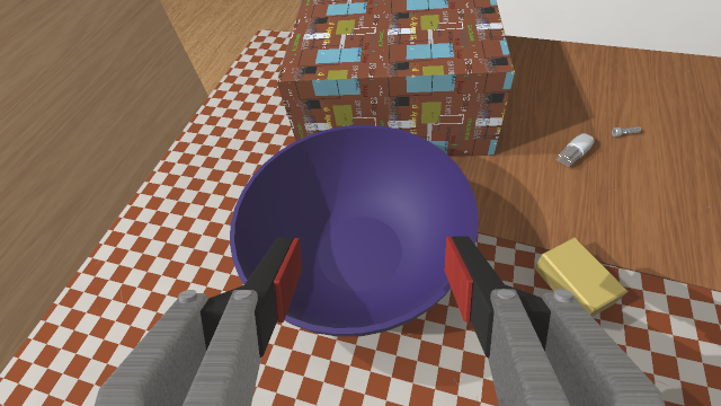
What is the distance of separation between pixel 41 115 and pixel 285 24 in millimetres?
1596

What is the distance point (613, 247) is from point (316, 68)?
0.817ft

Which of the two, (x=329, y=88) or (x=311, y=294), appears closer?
(x=311, y=294)

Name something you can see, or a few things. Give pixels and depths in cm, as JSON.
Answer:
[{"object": "plug", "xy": [576, 149], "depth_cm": 31.6}, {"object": "block", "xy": [580, 276], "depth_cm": 24.2}, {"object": "bowl", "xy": [357, 226], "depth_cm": 30.3}, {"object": "box", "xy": [400, 70], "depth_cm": 28.0}, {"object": "bolt", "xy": [624, 131], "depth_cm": 33.0}]

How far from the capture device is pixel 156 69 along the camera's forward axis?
0.54 metres

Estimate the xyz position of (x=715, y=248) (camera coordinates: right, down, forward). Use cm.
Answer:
(24.2, 3.1, 26.7)

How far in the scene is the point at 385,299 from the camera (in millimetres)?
263

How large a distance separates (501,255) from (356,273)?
10.5cm

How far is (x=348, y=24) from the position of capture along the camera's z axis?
324mm

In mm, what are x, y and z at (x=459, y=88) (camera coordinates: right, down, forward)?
(71, -82, 282)

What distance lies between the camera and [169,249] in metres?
0.31

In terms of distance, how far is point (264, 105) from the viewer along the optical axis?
41.0 cm

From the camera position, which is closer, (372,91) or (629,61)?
(372,91)

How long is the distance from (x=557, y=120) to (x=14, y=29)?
50.9cm

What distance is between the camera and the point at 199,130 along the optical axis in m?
0.40

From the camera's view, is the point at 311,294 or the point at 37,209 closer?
the point at 311,294

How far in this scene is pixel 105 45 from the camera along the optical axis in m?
0.46

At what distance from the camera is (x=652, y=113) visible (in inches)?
13.61
